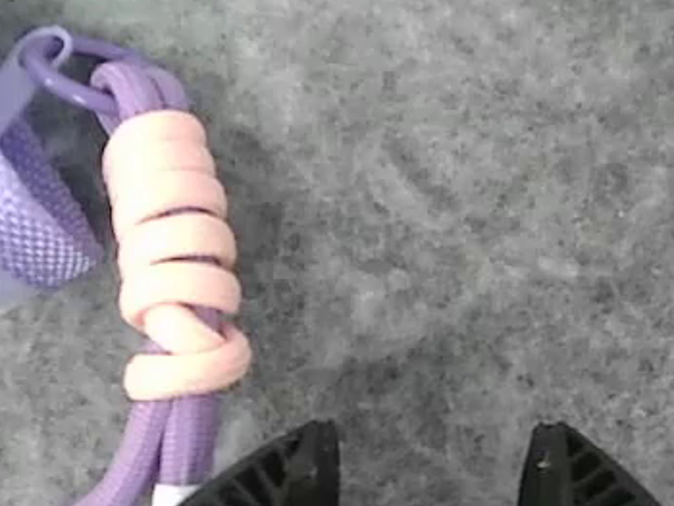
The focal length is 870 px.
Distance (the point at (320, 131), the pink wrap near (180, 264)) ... 4cm
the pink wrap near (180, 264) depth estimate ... 12cm
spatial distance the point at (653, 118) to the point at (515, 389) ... 5cm
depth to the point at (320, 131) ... 14cm
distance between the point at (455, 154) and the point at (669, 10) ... 4cm
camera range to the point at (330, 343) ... 14cm
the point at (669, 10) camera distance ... 14cm
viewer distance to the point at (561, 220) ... 14cm
